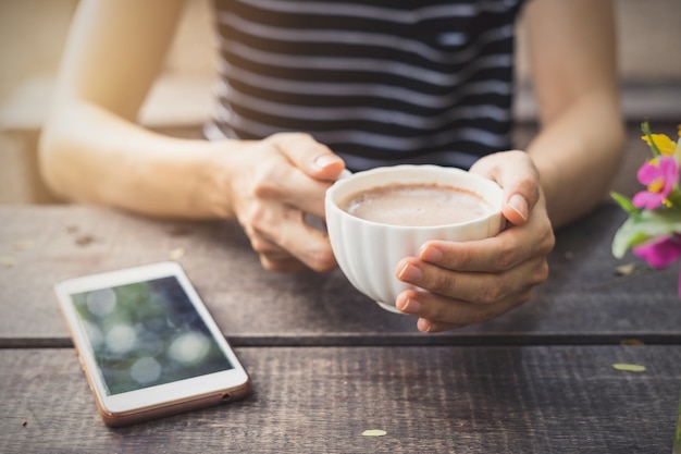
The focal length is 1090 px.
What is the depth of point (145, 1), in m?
0.853
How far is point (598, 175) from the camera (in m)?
0.779
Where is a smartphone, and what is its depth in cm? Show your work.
Location: (148, 344)
Edge pixels: (59, 283), (228, 401)
Apparent span = sqrt((228 - 59)^2 + (401 - 283)^2) = 206 px
Actual span ≈ 11.2 cm
Distance from the camera = focal length * actual span / apparent span = 1090 * 11.2 / 206 = 59.3 cm
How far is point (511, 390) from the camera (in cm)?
57.1
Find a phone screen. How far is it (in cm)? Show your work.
Location: (147, 335)
Edge pixels: (77, 311), (232, 364)
Apparent span = sqrt((232 - 77)^2 + (364 - 311)^2) = 164 px
Actual span ≈ 9.0 cm
Distance from the camera = focal length * actual span / apparent span = 1090 * 9.0 / 164 = 59.8 cm
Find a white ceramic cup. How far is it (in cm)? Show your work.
Location: (399, 241)
Edge pixels: (334, 254), (497, 186)
Apparent span = sqrt((497 - 334)^2 + (254 - 186)^2) = 177 px
Actual span ≈ 9.0 cm
Distance from the camera = focal length * actual span / apparent span = 1090 * 9.0 / 177 = 55.4 cm
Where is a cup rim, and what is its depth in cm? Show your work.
Location: (422, 169)
Edge pixels: (326, 191), (500, 195)
Apparent span = sqrt((500 - 326)^2 + (195 - 191)^2) = 174 px
Actual span ≈ 9.4 cm
Distance from the camera = focal length * actual span / apparent span = 1090 * 9.4 / 174 = 58.9 cm
